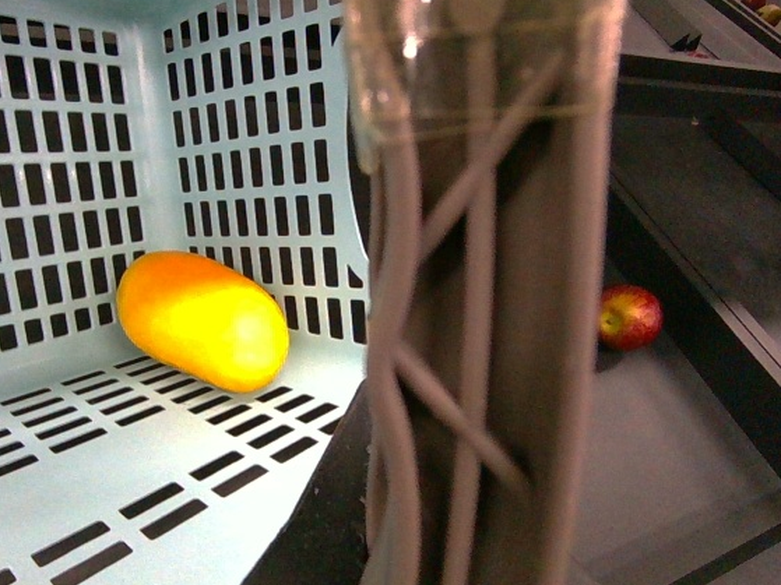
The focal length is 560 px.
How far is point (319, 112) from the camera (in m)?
0.281
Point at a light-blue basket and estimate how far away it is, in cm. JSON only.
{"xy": [11, 225], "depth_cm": 29.4}
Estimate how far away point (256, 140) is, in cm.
30.3
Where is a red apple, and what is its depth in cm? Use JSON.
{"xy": [629, 317], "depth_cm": 68.0}
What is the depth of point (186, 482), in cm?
22.9
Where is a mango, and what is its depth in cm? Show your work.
Location: (201, 320)
Endpoints: (120, 281), (287, 356)
Size in pixels = √((287 - 120)² + (356 - 281)²) = 183 px
Actual size ≈ 10.4 cm
Distance from the camera = focal length × actual size / size in pixels = 560 × 10.4 / 183 = 31.8 cm
